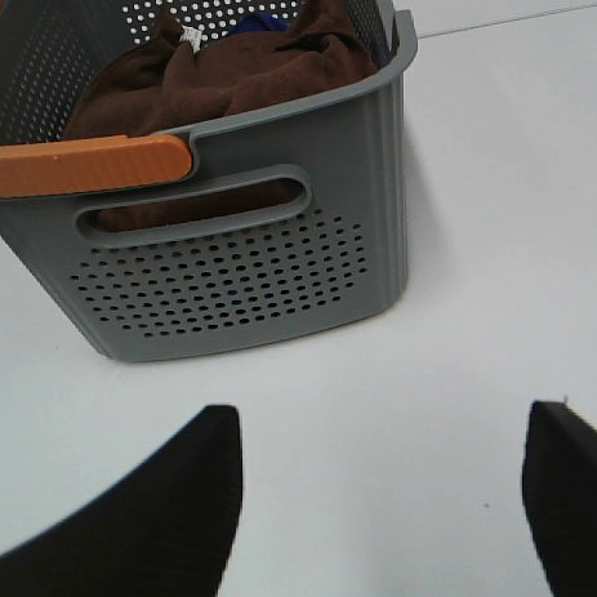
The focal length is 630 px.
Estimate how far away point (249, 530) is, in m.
0.37
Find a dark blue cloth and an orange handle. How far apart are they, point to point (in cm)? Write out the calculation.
Dark blue cloth: at (261, 23), depth ≈ 61.6 cm
Orange handle: at (80, 165), depth ≈ 29.6 cm
Difference in the image plane ≈ 19.6 cm
Depth difference = 61.6 - 29.6 = 32.0 cm
Total distance = sqrt(difference in the image plane^2 + depth difference^2) = sqrt(19.6^2 + 32.0^2) = 37.5 cm
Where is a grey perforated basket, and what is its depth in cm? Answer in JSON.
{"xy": [248, 279], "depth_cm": 38.9}
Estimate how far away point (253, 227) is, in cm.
35.7
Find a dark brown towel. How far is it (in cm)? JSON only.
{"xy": [214, 72], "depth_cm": 49.2}
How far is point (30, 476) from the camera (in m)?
0.40
